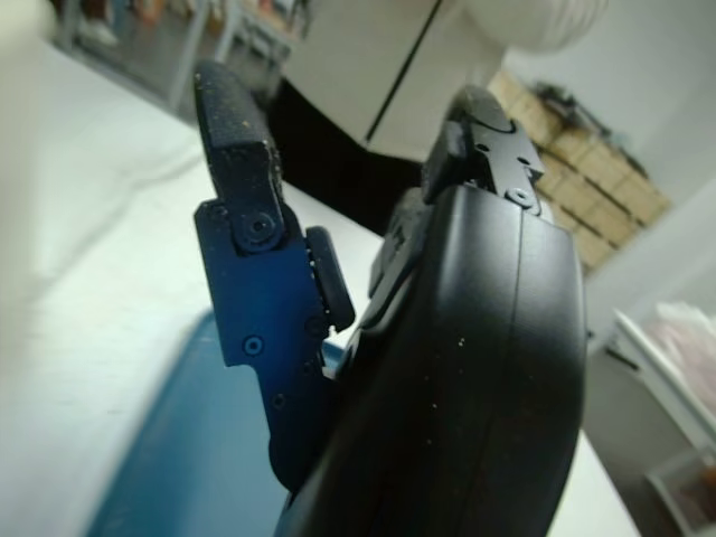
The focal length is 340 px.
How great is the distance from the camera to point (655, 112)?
2.327 metres

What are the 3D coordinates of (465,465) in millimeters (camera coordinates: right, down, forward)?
(19, 32, 53)

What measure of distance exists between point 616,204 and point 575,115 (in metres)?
0.763

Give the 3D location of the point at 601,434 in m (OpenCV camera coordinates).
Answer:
(1.643, 1.104, 2.126)

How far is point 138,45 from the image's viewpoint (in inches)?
89.49

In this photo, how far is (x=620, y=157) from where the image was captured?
2.257m

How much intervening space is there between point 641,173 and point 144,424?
312.9 cm

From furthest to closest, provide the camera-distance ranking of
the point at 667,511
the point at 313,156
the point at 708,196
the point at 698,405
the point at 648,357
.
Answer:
the point at 708,196, the point at 667,511, the point at 648,357, the point at 698,405, the point at 313,156

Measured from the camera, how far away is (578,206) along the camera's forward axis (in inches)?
98.02

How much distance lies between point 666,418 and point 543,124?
2804mm

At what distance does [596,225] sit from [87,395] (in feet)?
10.374

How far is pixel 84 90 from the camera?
392 mm

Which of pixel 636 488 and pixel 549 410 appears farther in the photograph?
pixel 636 488

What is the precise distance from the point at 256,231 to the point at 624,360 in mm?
4265

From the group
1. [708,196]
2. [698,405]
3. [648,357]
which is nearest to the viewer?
[698,405]

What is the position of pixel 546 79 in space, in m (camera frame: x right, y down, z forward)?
(1.402, -1.274, 2.325)

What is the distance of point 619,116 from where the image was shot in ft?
7.787

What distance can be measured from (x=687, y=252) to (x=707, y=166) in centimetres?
58.5

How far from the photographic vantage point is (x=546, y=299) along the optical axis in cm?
6.7

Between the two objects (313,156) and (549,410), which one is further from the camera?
(313,156)

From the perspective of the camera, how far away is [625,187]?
235.4 cm

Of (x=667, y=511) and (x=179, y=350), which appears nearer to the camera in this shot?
(x=179, y=350)

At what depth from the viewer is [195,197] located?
1.180 ft
